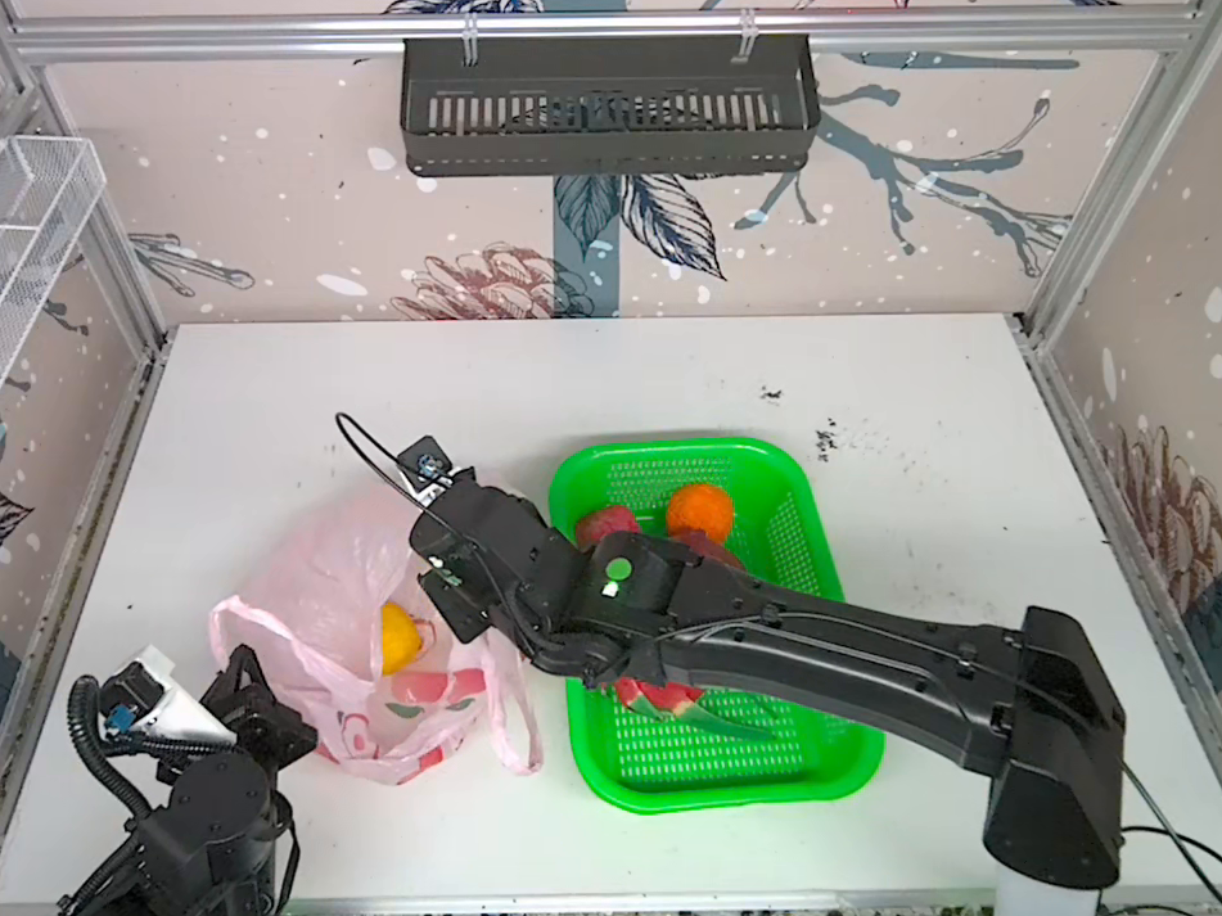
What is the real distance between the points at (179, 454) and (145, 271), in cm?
27.1
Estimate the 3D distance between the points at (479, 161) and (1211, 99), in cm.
77.6
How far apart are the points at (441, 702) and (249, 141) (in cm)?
67.5
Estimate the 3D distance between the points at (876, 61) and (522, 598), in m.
0.775
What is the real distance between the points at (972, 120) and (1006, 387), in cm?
35.3
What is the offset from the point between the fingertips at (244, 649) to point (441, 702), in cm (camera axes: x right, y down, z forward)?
15.2, 6.4, 6.6
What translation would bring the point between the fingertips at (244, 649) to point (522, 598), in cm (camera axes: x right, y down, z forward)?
23.0, -8.1, -19.3
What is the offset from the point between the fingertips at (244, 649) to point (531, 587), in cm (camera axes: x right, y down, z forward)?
23.5, -8.7, -19.3
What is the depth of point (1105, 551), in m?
1.029
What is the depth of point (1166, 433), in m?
1.027
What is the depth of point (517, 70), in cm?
98.2
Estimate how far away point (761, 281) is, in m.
1.245
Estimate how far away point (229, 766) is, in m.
0.572
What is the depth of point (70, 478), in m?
1.143
